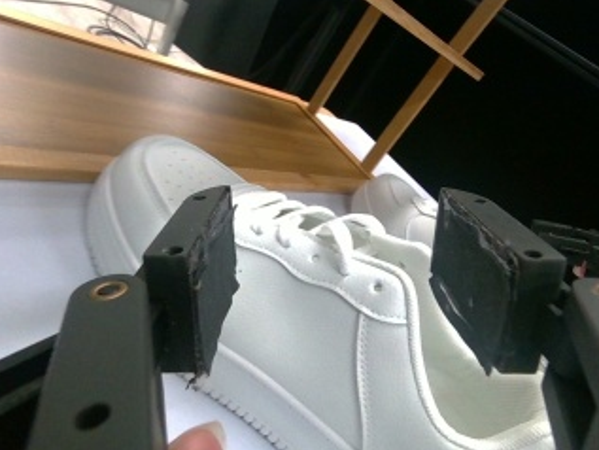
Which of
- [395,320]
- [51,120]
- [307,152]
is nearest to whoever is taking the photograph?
[395,320]

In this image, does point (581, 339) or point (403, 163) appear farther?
point (403, 163)

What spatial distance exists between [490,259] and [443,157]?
51.77 inches

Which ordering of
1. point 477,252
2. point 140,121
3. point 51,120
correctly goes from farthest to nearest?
point 140,121 > point 51,120 > point 477,252

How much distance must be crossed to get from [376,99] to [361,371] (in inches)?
59.47

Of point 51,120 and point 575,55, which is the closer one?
point 51,120

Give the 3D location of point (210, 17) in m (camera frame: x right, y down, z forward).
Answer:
(-0.423, -0.989, 1.962)

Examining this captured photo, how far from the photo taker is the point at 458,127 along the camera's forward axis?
1.272 m

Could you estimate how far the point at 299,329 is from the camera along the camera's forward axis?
0.609 ft

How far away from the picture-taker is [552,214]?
3.680ft

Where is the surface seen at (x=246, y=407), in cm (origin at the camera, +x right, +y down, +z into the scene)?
(-2.6, 8.9, 20.0)

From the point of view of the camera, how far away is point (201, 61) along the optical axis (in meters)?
2.035

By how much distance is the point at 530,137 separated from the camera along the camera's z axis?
1.146 metres

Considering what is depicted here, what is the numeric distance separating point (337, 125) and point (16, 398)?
65.9cm

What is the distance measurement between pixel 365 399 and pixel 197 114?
0.340m

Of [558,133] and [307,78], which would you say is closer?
[558,133]

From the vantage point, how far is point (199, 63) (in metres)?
2.036

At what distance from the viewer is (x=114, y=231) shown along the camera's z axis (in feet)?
0.710

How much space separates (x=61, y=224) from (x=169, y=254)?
0.193 m

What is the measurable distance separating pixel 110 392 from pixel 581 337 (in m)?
0.071

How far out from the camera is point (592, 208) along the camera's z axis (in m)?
1.057

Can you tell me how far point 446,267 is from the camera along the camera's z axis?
10.6cm

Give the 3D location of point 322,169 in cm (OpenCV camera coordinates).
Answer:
(2.8, -6.8, 49.8)
